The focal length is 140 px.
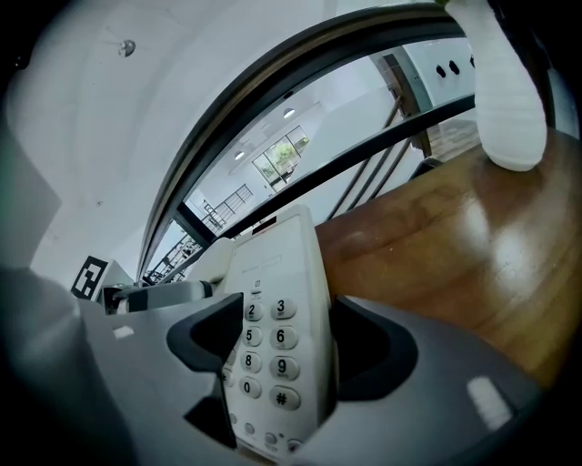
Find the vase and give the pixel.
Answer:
[506, 90]

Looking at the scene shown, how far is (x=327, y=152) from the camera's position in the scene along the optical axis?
157.5 cm

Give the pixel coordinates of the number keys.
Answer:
[275,338]

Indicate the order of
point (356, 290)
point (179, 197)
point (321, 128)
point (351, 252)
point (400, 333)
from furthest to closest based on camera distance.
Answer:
point (321, 128) > point (179, 197) > point (351, 252) > point (356, 290) > point (400, 333)

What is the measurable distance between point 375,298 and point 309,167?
5.887ft

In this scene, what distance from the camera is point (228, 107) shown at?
21.9 cm

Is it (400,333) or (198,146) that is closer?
(400,333)

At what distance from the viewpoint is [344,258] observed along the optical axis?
0.627 feet

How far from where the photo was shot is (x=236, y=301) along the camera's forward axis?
0.248 ft

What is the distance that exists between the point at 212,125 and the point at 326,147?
5.471ft

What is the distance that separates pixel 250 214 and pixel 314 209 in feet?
5.188

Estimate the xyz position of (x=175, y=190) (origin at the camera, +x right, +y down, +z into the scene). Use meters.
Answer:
(-0.374, -0.132, 0.366)

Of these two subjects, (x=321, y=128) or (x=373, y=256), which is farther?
(x=321, y=128)

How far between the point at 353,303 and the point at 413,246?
137 mm

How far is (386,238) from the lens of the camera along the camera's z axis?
0.166 meters

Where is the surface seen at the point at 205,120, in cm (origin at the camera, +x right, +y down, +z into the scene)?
(-19.5, -25.5, 23.8)

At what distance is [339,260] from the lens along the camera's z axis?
0.633 ft

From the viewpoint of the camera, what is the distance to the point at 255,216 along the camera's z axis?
0.390 metres

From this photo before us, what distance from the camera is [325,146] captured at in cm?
155.3
